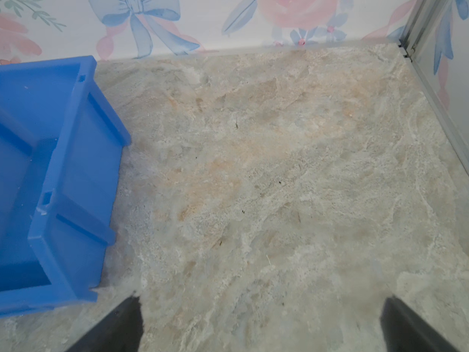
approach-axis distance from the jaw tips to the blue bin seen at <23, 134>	10.8in
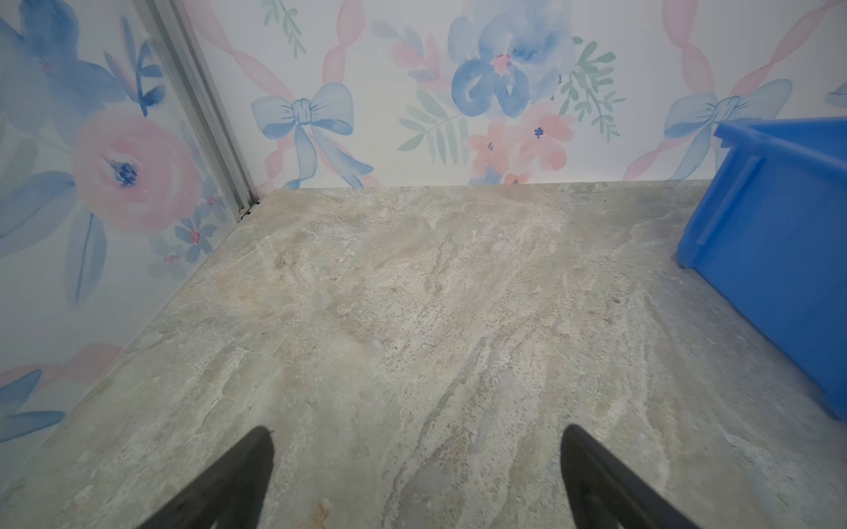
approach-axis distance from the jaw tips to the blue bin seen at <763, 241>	5.3in
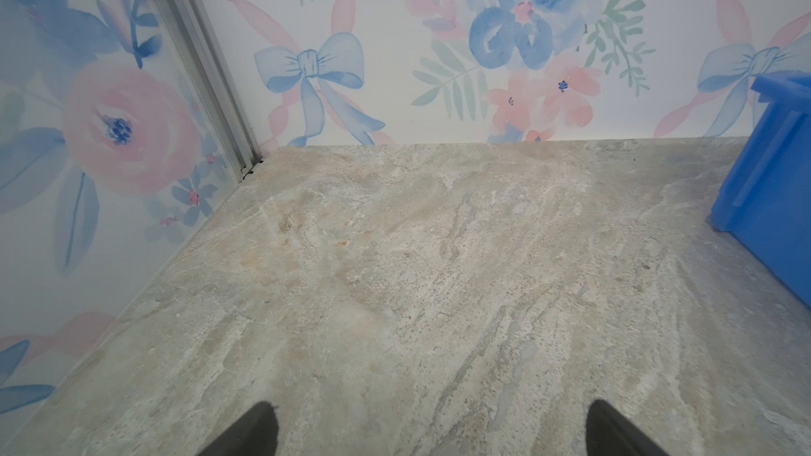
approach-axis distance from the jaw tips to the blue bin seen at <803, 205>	5.3in
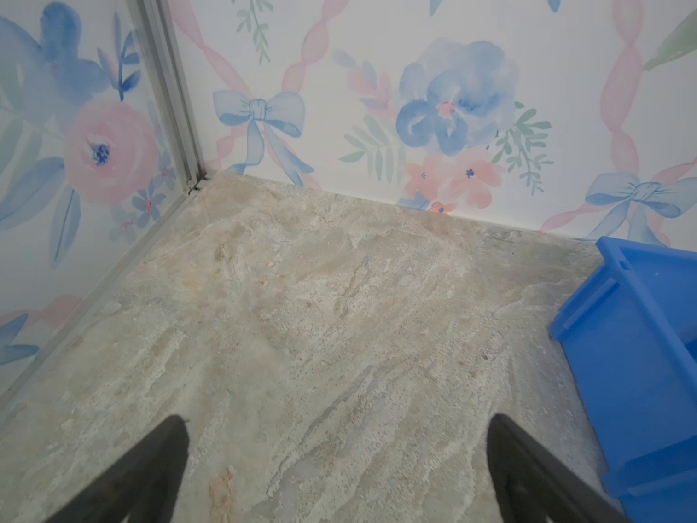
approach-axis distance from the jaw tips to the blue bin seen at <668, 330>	4.6in
